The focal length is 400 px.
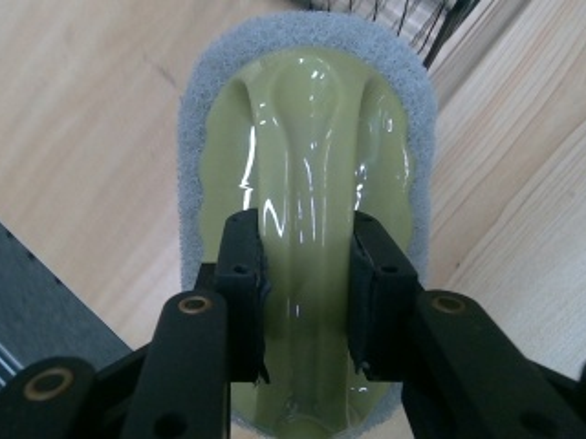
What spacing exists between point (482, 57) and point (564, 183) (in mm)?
76

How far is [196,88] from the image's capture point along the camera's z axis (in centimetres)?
12.5

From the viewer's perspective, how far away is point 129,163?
0.238m

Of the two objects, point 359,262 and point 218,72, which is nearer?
point 359,262

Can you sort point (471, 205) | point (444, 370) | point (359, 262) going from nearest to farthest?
1. point (444, 370)
2. point (359, 262)
3. point (471, 205)

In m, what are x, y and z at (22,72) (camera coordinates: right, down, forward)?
(-0.180, -0.099, 0.249)

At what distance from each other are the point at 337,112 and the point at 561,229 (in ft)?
0.574

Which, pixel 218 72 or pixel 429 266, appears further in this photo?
pixel 429 266

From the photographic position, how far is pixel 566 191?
0.209m

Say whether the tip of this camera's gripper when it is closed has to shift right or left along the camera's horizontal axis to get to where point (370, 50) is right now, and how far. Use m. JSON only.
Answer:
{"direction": "right", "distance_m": 0.025}

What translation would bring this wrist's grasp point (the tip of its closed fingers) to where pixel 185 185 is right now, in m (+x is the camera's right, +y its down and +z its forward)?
(-0.037, -0.019, 0.022)

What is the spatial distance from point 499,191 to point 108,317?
0.236 meters

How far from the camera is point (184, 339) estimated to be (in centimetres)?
6.2

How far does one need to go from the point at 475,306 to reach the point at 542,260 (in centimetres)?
16.6

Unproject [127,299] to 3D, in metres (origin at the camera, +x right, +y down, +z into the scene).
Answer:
(-0.103, 0.049, 0.238)

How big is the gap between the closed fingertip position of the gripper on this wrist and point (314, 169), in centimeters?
3.2

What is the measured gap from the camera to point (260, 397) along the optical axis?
92mm

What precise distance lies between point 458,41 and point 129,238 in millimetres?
217

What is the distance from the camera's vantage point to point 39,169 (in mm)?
246

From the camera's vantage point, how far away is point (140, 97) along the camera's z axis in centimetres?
23.7

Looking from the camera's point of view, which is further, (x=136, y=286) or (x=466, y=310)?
(x=136, y=286)

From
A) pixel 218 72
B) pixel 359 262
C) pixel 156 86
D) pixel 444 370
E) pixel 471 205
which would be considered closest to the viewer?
pixel 444 370

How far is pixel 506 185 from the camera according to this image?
21.3 centimetres

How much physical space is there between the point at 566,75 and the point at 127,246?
0.838 feet

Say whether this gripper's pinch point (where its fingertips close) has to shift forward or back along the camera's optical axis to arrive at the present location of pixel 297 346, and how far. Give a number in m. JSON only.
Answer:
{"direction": "back", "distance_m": 0.024}

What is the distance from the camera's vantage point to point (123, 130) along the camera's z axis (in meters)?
0.239

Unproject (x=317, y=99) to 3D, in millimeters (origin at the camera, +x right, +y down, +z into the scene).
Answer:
(5, -27, 90)
